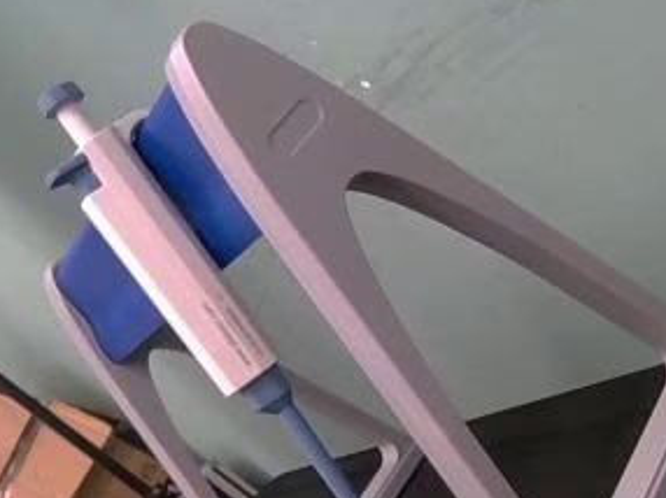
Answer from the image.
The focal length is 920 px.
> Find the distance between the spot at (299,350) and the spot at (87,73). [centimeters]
Approximately 45.6 cm
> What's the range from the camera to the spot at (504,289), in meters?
Approximately 0.950 m
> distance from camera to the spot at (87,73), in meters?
Approximately 1.094 m
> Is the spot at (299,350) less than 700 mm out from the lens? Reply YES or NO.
NO
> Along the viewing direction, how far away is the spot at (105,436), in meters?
Approximately 1.826 m
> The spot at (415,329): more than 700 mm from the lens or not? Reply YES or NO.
YES
